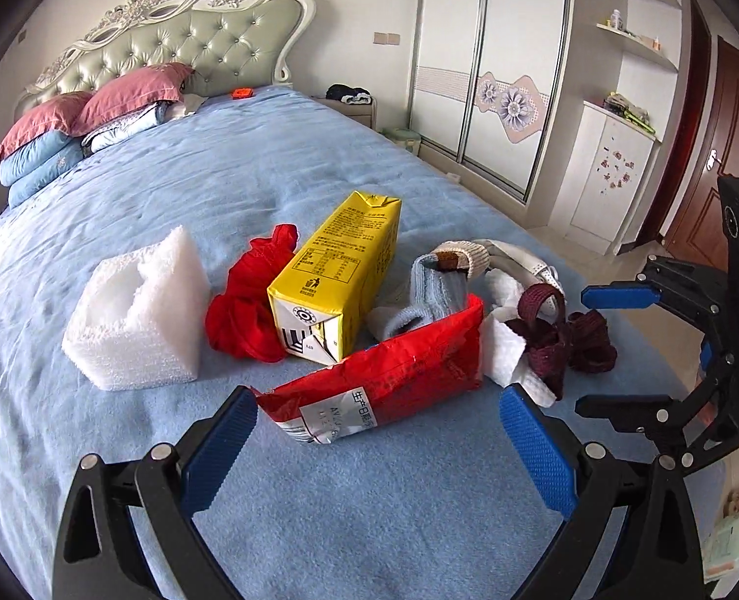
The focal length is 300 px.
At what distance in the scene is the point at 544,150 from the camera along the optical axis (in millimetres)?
1086

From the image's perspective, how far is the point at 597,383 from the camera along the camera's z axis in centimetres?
15.4

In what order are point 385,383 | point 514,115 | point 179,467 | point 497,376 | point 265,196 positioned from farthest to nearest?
point 514,115
point 265,196
point 497,376
point 385,383
point 179,467

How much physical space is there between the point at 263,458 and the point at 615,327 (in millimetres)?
276

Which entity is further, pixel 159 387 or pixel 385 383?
pixel 159 387

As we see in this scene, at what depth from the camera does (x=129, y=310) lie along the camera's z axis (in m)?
0.120

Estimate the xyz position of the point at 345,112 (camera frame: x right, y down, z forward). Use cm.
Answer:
(-14.4, -107.5, 149.2)

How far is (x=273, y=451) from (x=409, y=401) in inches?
2.75

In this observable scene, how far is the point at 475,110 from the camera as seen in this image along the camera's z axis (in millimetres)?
1399

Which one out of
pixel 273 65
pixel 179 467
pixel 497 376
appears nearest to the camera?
pixel 179 467

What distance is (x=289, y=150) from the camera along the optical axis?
1.490ft

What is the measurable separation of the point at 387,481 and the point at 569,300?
0.685ft

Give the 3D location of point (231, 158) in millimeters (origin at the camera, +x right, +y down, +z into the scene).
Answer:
(-236, -241, 436)

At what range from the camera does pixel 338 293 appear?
0.445 feet

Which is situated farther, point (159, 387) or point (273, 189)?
point (273, 189)

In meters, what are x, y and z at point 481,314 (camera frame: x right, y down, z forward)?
(0.051, 0.006, 0.131)

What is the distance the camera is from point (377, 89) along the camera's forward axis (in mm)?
1763

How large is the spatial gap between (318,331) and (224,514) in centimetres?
10.4

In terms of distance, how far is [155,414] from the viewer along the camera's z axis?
0.436 feet

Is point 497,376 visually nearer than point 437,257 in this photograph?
Yes

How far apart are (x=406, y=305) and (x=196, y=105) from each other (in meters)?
1.635

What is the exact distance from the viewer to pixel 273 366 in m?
0.162

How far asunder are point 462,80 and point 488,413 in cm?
188.6
